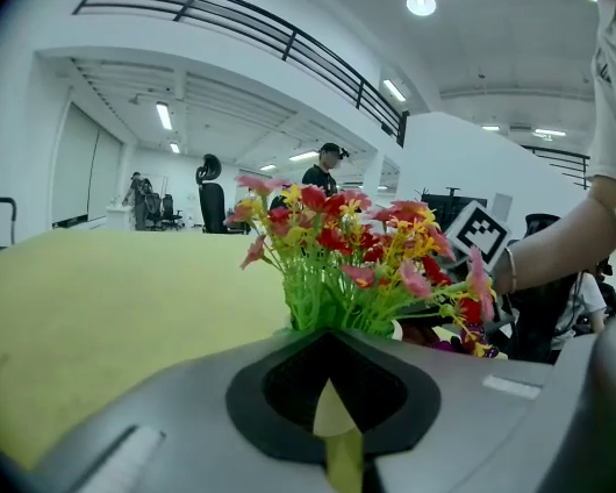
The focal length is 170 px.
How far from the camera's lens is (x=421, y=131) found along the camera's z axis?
3.040m

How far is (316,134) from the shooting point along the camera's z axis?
3.323 m

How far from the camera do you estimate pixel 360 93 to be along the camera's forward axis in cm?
257.7

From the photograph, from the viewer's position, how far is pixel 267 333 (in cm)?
23.4

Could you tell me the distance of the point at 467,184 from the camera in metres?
2.363

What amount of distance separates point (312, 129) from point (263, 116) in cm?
99.1

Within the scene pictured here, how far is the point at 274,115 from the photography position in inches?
111.21

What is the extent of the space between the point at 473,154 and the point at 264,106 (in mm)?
3954

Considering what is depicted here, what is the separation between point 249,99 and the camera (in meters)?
2.331

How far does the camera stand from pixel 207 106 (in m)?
2.477

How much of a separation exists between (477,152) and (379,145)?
1949 mm

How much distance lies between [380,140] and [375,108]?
2.580 ft

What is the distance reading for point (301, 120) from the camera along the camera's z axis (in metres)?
2.665

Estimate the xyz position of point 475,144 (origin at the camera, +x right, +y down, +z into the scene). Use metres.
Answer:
(3.154, -1.964, 2.170)

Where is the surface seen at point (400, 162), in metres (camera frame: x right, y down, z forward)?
(2.118, -1.980, 3.501)

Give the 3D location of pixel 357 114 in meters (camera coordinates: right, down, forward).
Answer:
(0.786, -2.238, 2.459)

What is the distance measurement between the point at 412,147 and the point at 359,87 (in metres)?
1.758

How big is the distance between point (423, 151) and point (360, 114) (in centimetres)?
170.4
